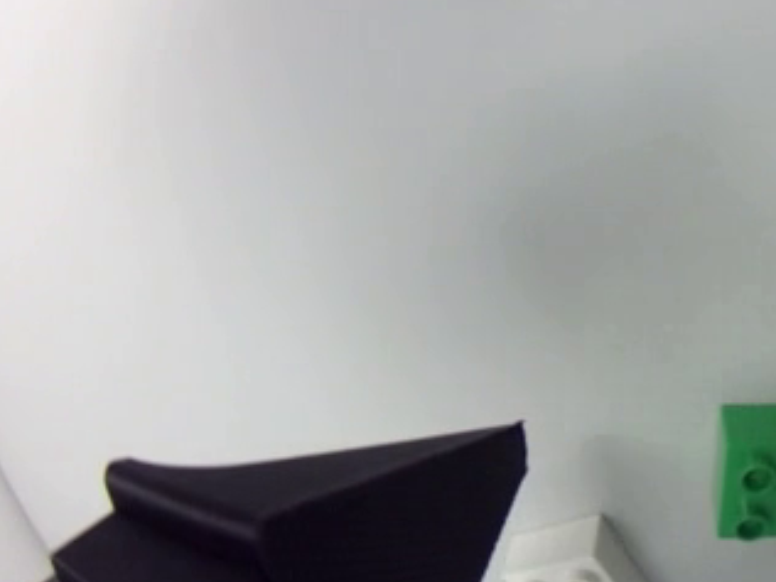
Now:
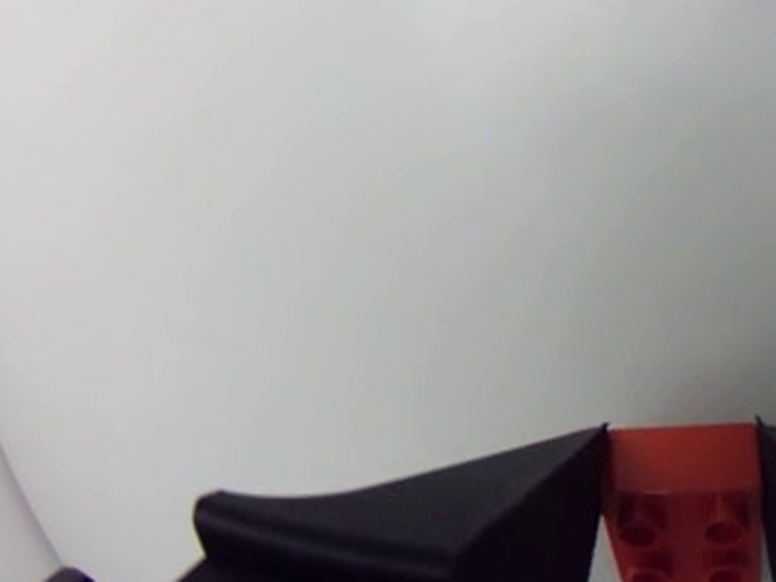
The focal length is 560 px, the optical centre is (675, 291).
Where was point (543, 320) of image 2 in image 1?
[278, 52]
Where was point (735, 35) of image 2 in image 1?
out of view
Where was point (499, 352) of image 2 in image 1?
[253, 90]
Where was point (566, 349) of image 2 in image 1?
[292, 71]
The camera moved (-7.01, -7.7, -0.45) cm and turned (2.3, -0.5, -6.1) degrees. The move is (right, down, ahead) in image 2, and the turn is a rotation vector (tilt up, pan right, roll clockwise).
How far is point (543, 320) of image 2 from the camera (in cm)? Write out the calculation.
In image 1: (278, 52)
Lens distortion: too large to triangulate
Estimated depth ≈ 12.1 cm
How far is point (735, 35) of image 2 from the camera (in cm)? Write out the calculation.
In image 1: out of view, so can't triangulate
Estimated depth ≈ 10.2 cm
